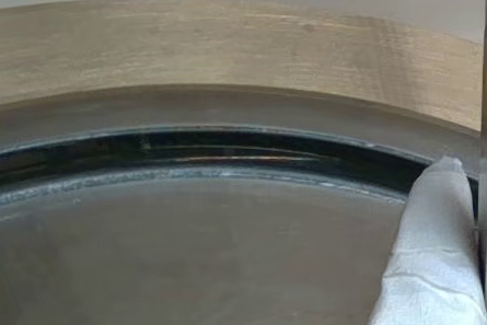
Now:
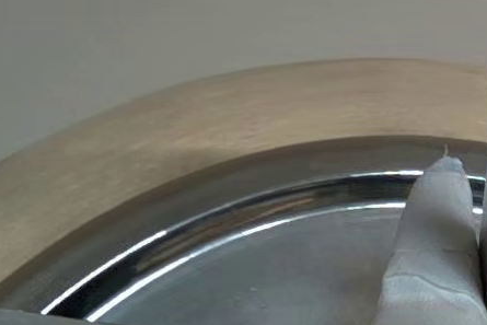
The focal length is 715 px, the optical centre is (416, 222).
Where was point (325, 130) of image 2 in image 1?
out of view
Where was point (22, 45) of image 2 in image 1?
out of view
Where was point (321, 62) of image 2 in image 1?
out of view
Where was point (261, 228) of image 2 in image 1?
out of view
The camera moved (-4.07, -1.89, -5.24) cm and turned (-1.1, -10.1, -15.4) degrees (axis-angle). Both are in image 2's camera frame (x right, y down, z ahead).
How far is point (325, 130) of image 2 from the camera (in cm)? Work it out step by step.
Match in image 1: out of view, so can't triangulate
Depth by eye ≈ 19.9 cm
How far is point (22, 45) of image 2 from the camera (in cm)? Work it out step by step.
Match in image 1: out of view, so can't triangulate
Depth by eye ≈ 20.7 cm
